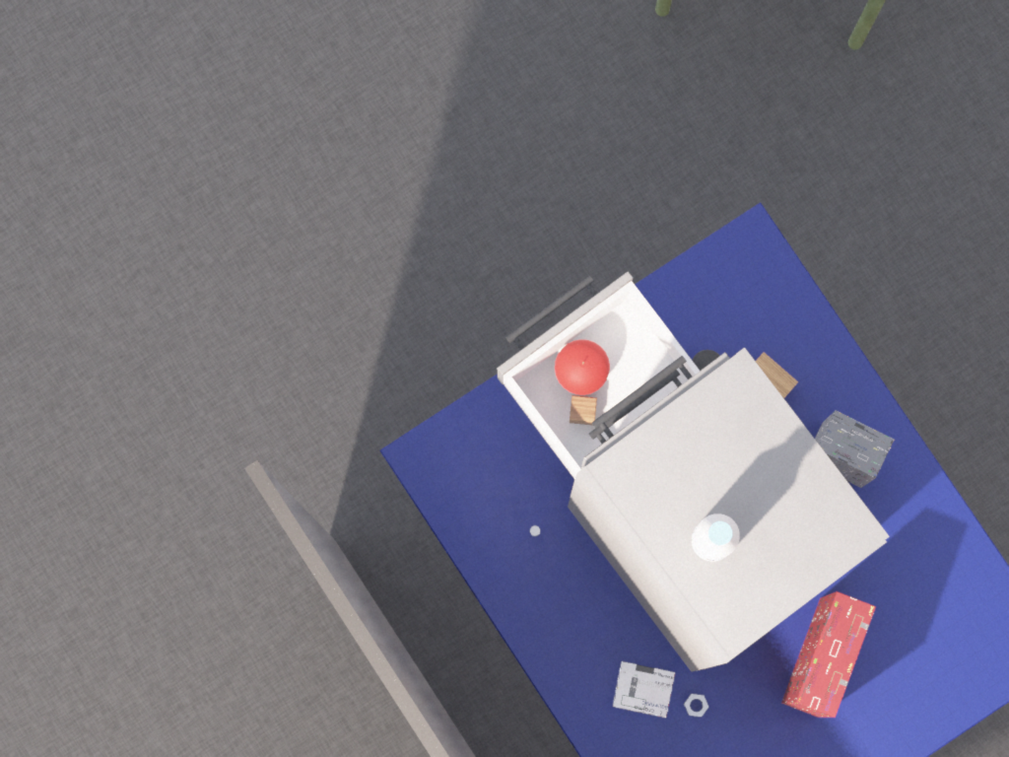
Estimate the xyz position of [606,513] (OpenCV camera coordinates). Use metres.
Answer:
(0.135, 0.178, 3.356)

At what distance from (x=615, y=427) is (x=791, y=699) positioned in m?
0.47

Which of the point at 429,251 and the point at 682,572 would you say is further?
the point at 429,251

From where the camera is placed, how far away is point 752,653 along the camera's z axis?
3.86 meters

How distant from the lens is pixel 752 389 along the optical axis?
11.042 ft

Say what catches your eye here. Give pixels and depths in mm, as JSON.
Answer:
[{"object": "block", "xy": [582, 410], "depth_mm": 3722}]

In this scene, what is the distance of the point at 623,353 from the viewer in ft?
12.37

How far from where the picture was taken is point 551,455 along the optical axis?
3.90 meters

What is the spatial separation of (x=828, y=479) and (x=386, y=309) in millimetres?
1676

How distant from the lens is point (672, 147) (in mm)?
4911

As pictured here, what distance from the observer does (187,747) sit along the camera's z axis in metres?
4.76

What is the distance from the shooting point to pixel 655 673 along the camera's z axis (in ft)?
12.56

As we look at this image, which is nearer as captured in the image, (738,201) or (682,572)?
(682,572)

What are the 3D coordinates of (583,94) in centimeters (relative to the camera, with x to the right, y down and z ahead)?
(15.4, -55.1, 492.6)

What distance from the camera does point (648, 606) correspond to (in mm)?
3759

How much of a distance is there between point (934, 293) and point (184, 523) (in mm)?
1499

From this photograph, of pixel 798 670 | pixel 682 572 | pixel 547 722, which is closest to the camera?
pixel 682 572

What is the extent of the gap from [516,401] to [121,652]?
135.0 cm
